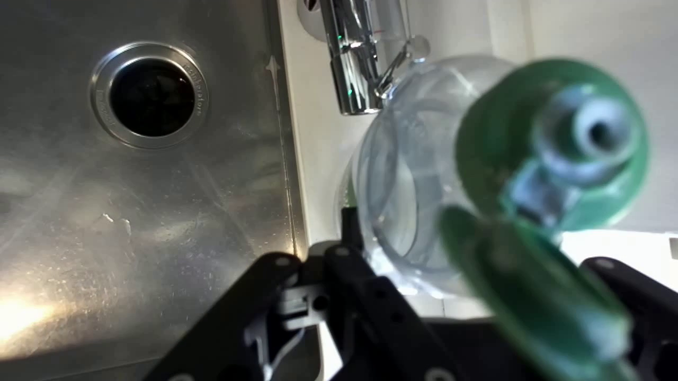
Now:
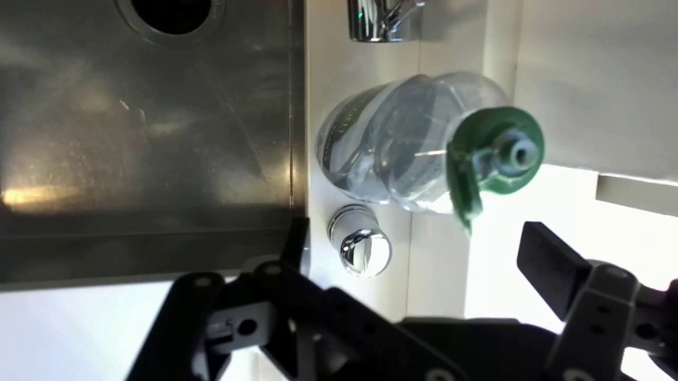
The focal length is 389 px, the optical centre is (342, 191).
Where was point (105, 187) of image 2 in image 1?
[89, 312]
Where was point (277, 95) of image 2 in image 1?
[273, 183]
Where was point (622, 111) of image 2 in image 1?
out of view
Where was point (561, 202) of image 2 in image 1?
hidden
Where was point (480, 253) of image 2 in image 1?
hidden
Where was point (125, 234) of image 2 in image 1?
[114, 365]
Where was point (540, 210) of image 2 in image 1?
hidden
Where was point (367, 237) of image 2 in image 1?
hidden
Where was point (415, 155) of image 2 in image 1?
moved
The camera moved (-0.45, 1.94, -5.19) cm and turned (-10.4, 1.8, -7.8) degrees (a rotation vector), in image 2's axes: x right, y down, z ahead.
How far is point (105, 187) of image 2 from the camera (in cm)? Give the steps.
Match in image 1: (89, 312)
Lens distortion: small
Without the rotation = (89, 312) rotated by (10.4, -1.8, 7.8) degrees = (70, 205)
Disparity in x = 70 - 105 = -35 px
Pixels from centre = 70 - 342 = -272 px
Depth = (focal length × move right - pixels from centre × move ahead) / disparity = (389 × (-0.45) - (-272) × (-5.19)) / (-35) = (-175.05 - 1411.68) / (-35) = -1586.73 / (-35) = 45.3 cm
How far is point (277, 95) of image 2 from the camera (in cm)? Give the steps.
Match in image 1: (273, 183)
Lens distortion: small
Without the rotation = (273, 183) rotated by (10.4, -1.8, 7.8) degrees = (265, 101)
Disparity in x = 265 - 277 = -12 px
Pixels from centre = 265 - 342 = -77 px
Depth = (focal length × move right - pixels from centre × move ahead) / disparity = (389 × (-0.45) - (-77) × (-5.19)) / (-12) = (-175.05 - 399.63) / (-12) = -574.68 / (-12) = 47.9 cm
